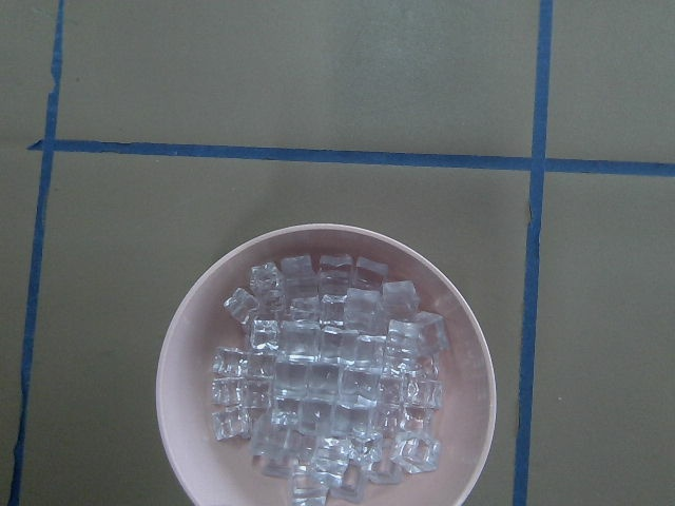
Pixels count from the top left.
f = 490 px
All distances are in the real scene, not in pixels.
Prompt: Calculate the distance from the spot at pixel <457, 261> to the spot at pixel <389, 286>.
Response: 7.2 centimeters

Prompt: How long would a straight line from the spot at pixel <421, 484> to the spot at pixel <97, 458> be?
Response: 26.7 centimeters

Prompt: distance from camera to the spot at pixel <603, 51>?
Response: 37.6 centimeters

Prompt: What's the spatial distance between the spot at pixel <596, 401> and the spot at pixel <513, 162>?
Response: 19.1 centimeters

Prompt: What's the range from the camera to the spot at pixel <421, 484>?
Response: 32.2 centimeters

Prompt: How far does the camera sit from the spot at pixel <97, 458>?
Response: 40.2 centimeters

Prompt: From the camera, how far is the spot at pixel <513, 162>?
Response: 38.0 centimeters

Prompt: Need depth of the spot at pixel <389, 286> from the camera.
Response: 34.0 centimeters

